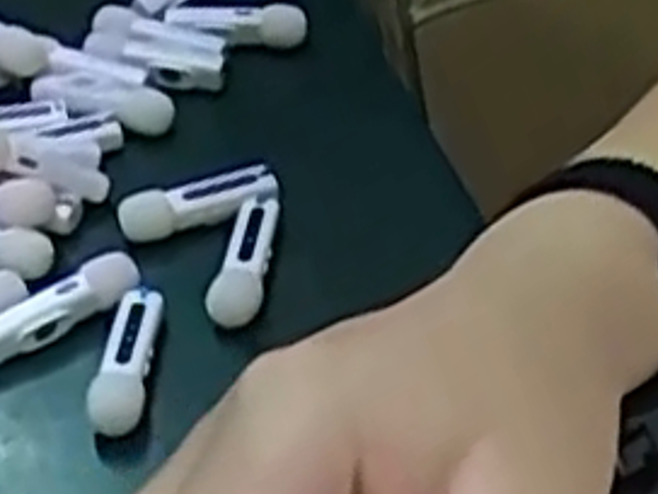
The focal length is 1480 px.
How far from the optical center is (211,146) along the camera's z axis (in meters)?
0.672

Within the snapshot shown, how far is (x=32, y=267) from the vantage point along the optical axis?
58.0cm

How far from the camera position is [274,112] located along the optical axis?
69.0cm

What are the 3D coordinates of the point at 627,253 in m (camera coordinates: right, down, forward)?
(0.066, 0.001, 0.323)

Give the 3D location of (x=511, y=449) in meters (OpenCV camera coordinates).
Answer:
(0.033, 0.036, 0.263)

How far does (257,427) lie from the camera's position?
0.250 m

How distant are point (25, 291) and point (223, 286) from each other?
0.076 meters

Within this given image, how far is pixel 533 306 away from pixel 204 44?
0.394 metres

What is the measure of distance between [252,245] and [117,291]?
0.055 meters

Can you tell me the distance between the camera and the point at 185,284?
1.884 feet

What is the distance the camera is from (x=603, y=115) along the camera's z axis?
0.835 meters

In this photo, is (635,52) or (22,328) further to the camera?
(635,52)

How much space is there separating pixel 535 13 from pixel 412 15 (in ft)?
0.228

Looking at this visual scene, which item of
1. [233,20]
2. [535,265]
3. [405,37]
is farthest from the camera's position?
[405,37]

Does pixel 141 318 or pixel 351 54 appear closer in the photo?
pixel 141 318

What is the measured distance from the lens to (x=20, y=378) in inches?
21.81

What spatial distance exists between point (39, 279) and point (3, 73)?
0.123 m

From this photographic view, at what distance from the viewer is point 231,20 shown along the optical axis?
67.6 centimetres

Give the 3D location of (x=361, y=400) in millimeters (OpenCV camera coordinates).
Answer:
(6, 27, 259)

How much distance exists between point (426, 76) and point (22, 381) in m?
0.315

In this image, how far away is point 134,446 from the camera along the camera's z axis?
52.3 centimetres

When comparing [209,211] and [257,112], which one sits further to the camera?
[257,112]

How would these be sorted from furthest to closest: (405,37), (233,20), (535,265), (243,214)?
(405,37) > (233,20) > (243,214) > (535,265)
